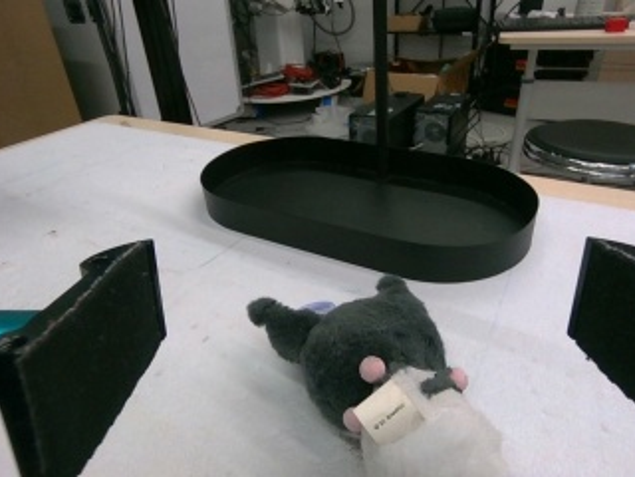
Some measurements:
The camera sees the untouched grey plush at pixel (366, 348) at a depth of 0.172 metres.
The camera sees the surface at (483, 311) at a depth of 0.265 metres.
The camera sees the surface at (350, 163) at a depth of 0.455 metres.
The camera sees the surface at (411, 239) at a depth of 0.338 metres.
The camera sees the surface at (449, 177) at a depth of 0.406 metres.
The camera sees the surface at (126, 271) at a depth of 0.078 metres.
